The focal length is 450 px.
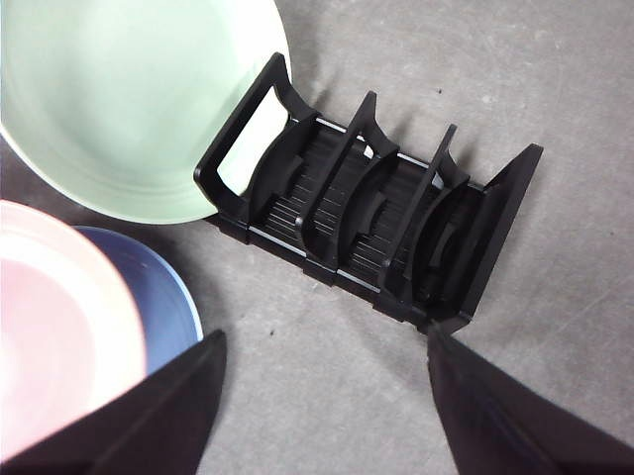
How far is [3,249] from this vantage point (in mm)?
279

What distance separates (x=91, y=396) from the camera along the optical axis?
0.282 m

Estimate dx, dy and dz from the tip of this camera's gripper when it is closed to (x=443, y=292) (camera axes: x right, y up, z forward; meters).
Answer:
(0.073, -0.006, 0.156)

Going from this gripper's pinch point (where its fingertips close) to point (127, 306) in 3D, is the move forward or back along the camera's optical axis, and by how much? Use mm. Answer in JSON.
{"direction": "forward", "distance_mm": 147}

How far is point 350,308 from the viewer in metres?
0.315

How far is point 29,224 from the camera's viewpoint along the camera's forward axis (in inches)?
10.31

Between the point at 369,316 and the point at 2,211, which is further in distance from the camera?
the point at 369,316

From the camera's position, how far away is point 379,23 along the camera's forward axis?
40.2cm

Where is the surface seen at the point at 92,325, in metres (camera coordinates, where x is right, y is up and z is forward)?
(-0.147, -0.057, 0.284)

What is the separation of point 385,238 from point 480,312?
0.273 ft

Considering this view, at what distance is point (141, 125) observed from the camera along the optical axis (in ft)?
0.948

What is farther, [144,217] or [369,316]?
[369,316]

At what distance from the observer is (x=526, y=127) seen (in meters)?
0.362

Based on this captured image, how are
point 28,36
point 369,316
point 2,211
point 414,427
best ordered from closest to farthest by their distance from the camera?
point 28,36 → point 2,211 → point 414,427 → point 369,316

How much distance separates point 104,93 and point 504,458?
0.930ft

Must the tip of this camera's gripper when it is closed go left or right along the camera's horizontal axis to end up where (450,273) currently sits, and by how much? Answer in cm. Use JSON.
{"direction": "right", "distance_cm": 7.9}

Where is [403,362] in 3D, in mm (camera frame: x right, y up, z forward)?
(53, -86, 302)

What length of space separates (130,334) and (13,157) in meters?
0.199

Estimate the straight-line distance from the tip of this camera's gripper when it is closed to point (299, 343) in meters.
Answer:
0.190

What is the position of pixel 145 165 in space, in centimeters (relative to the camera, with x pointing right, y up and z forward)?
(-11.8, 4.6, 29.4)

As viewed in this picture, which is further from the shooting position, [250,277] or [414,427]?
[250,277]

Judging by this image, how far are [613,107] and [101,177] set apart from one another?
39.0 cm

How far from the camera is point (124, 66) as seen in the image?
27.8cm

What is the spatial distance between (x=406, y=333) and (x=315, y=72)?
0.231 meters

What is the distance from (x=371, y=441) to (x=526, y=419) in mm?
232

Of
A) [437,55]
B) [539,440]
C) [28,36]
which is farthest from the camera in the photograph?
[437,55]

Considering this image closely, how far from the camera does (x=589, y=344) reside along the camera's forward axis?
30.3 cm
